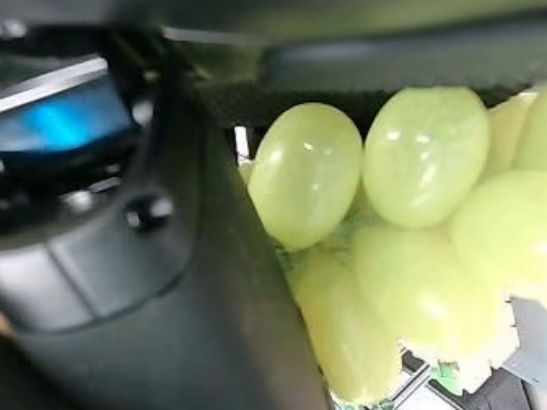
1. If you stretched a string from the spot at x=127, y=143 straight to the spot at x=246, y=293, how long would it be in centimetres? Tell me briefly.
That's roughly 2.2 centimeters.
2. Which is nearer to us in this shot, the spot at x=246, y=293 or the spot at x=482, y=327? Tell me briefly.
I'd say the spot at x=246, y=293.
3. Tell which is farther away: the spot at x=513, y=116 or the spot at x=72, y=327. Tell me briefly.
It would be the spot at x=513, y=116.
4. Can you tell how far the spot at x=106, y=362 is from the camera in centimetres? Tell me briefly.
Roughly 5.6 centimeters from the viewpoint.
5. Taking depth into account, what's the distance between the spot at x=513, y=116 and the spot at x=482, y=327 in centimetres? Tell me briefly.
They're about 3.8 centimeters apart.
